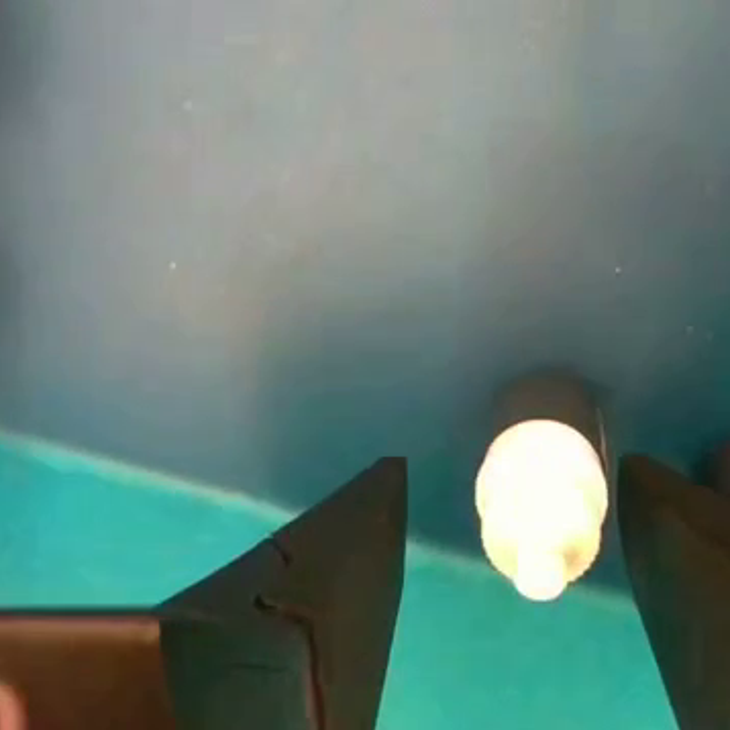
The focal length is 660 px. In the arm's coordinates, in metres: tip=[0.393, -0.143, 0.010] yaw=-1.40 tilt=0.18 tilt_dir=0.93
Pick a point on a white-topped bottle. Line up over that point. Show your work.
White-topped bottle: pixel (539, 500)
Spot straight below the gripper: (518, 488)
Gap right in the image ≈ 0.004 m
Gap up in the image ≈ 0.009 m
Image right, in the arm's axes = (cos(yaw), sin(yaw)) = (cos(-1.40), sin(-1.40)) = (0.170, -0.985)
Image up, in the arm's axes = (-sin(yaw), cos(yaw)) = (0.985, 0.170)
Move = gap right · image right + gap up · image up = 0.004 · (0.170, -0.985) + 0.009 · (0.985, 0.170) = (0.010, -0.002) m
Goal = tip + move = (0.393, -0.143) + (0.010, -0.002) = (0.403, -0.145) m
Length of the move = √(0.010² + (-0.002)²) = 0.010 m
Lined up before the move (within 0.02 m)? 0.010 < 0.02, so yes
